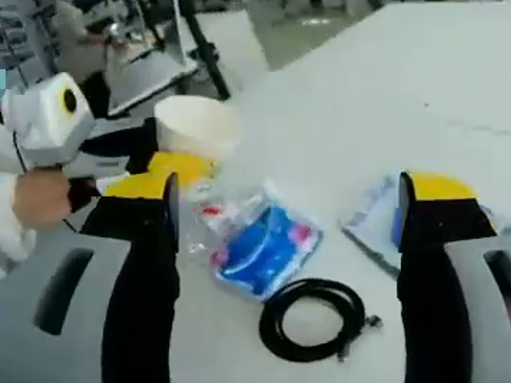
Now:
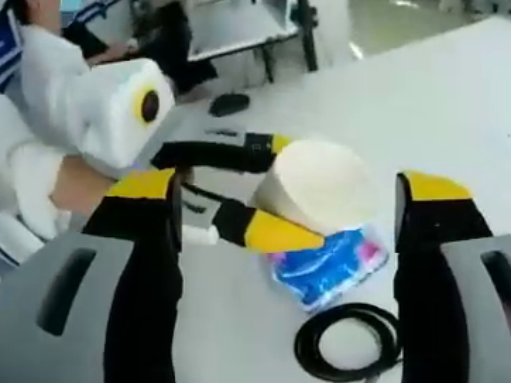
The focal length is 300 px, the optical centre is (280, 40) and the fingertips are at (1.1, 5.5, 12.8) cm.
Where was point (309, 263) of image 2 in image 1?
[249, 256]
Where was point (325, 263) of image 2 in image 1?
[263, 252]
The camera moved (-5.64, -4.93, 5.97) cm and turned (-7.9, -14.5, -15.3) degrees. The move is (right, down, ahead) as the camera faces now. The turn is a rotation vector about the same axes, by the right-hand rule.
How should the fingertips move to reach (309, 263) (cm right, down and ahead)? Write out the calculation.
Same point in image 1: (249, 256)
Lens distortion: too large to triangulate
Estimated depth ≈ 27.8 cm
Right of the camera ≈ 3.4 cm
Down from the camera ≈ 26.1 cm
From the fingertips = (right, down, depth) - fingertips = (3.4, 26.1, 27.8) - (1.1, 5.5, 12.8) = (2.3, 20.6, 15.0) cm
If I closed now, would that point be between the fingertips? no
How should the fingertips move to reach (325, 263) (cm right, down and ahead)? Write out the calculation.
Same point in image 1: (263, 252)
Lens distortion: too large to triangulate
Estimated depth ≈ 27.7 cm
Right of the camera ≈ 5.2 cm
Down from the camera ≈ 26.1 cm
From the fingertips = (right, down, depth) - fingertips = (5.2, 26.1, 27.7) - (1.1, 5.5, 12.8) = (4.1, 20.6, 14.9) cm
If I closed now, would that point be between the fingertips? no
